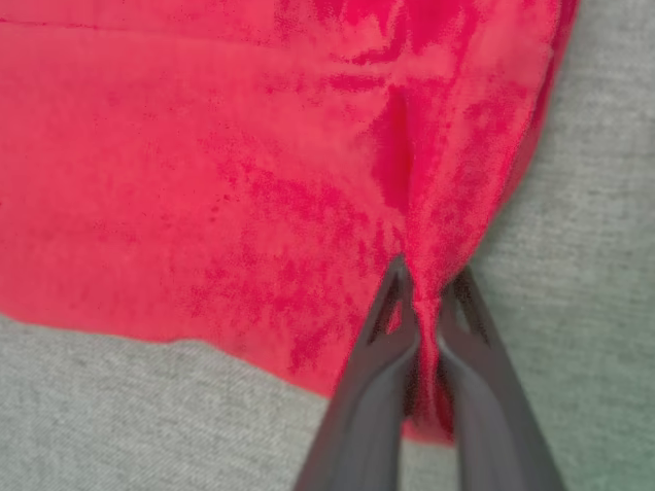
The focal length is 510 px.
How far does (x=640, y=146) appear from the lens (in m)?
0.083

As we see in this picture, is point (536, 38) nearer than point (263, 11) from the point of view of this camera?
Yes

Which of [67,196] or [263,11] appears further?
[67,196]

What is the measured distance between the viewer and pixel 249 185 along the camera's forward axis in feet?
0.386

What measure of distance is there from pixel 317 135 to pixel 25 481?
12.6cm

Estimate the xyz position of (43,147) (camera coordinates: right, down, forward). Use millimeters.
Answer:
(-72, -25, 142)

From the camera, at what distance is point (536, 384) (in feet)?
0.297

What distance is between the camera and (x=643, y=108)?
0.270 ft

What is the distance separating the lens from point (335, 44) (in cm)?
10.8

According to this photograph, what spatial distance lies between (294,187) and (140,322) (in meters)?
0.052

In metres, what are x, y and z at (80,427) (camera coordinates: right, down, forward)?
(-0.062, 0.046, 0.139)

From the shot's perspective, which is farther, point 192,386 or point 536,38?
point 192,386

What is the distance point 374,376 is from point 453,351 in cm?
1.3

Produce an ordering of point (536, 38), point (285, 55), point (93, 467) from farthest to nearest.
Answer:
point (93, 467), point (285, 55), point (536, 38)

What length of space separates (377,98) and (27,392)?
4.80 inches

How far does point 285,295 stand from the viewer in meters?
0.113

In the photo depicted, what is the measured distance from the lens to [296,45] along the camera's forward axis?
110 millimetres

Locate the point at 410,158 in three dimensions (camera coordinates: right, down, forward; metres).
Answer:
(0.017, -0.018, 0.100)

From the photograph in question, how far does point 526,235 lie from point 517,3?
43 millimetres

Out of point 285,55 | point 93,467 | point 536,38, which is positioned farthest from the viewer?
point 93,467

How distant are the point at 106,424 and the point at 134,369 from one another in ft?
0.057

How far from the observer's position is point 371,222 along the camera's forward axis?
0.104 m

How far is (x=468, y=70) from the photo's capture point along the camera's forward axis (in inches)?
3.55
